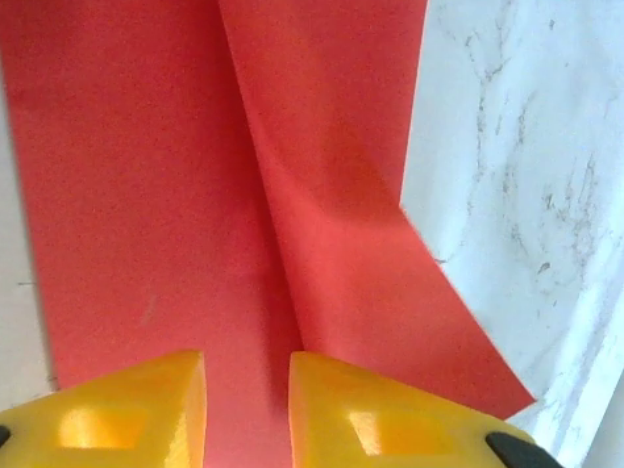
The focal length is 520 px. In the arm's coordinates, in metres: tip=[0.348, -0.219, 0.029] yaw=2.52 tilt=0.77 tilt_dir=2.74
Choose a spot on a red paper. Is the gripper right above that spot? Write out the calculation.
Red paper: at (140, 167)
Going straight down, the gripper lands at: (193, 338)
Error right in the image ≈ -0.009 m
Error up in the image ≈ 0.038 m
Image right, in the arm's axes = (cos(yaw), sin(yaw)) = (cos(2.52), sin(2.52)) = (-0.813, 0.582)
Image up, in the arm's axes = (-sin(yaw), cos(yaw)) = (-0.582, -0.813)
Move = error right × image right + error up × image up = -0.009 × (-0.813, 0.582) + 0.038 × (-0.582, -0.813) = (-0.015, -0.036) m
Target = tip + move = (0.348, -0.219) + (-0.015, -0.036) = (0.333, -0.255) m
Length of the move = √((-0.015)² + (-0.036)²) = 0.039 m
Lined up (within 0.02 m)? 0.039 ≥ 0.02, so no
